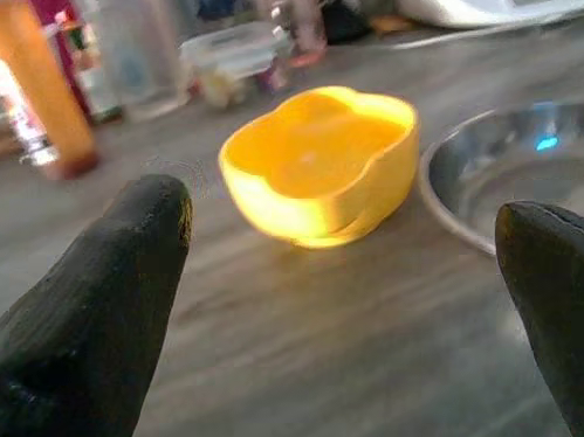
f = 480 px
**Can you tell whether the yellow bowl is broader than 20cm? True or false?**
False.

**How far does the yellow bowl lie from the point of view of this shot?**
About 28.5cm.

